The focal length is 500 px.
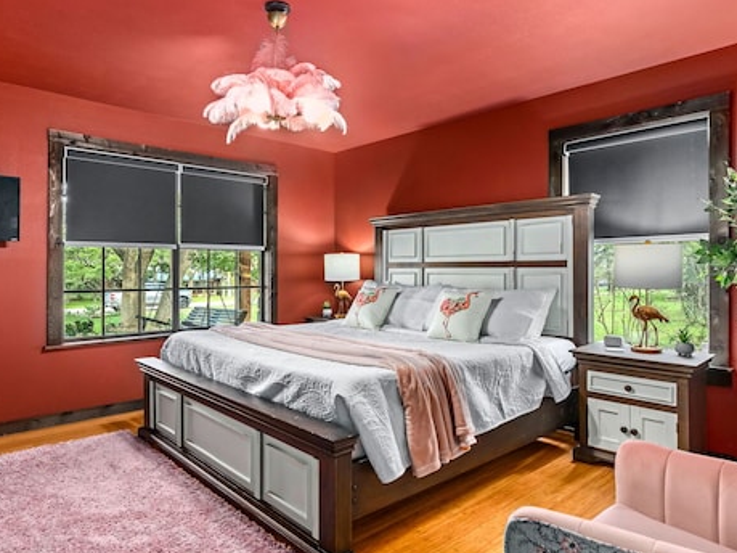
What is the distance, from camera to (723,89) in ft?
10.8

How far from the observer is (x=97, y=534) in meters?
2.41

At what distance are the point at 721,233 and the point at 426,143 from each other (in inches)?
107

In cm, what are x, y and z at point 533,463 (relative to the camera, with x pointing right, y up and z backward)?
(110, -124, -337)

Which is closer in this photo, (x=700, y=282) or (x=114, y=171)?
(x=700, y=282)

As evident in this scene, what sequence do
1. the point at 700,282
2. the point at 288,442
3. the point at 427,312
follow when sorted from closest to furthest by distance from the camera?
the point at 288,442 → the point at 700,282 → the point at 427,312

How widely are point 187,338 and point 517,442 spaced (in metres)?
2.35

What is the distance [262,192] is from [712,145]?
408 centimetres

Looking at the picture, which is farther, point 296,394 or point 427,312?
point 427,312

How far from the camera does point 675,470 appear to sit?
5.55ft

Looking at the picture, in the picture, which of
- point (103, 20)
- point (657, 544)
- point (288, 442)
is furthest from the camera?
point (103, 20)

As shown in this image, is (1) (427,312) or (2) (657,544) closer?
(2) (657,544)

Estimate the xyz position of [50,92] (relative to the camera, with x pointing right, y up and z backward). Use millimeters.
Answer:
(-2591, 1497, -4077)

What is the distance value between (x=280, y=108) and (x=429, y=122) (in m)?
2.65

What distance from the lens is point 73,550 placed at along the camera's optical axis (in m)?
2.27

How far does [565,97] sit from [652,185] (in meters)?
0.98

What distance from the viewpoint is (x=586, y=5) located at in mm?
2721

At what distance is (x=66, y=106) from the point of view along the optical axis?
13.7ft

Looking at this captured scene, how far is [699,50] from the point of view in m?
3.33

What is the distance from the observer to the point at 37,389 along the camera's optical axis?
4.08 metres

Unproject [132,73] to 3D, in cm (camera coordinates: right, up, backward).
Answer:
(-171, 147, -364)

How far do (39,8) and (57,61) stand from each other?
2.61 feet

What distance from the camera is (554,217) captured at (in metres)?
4.01
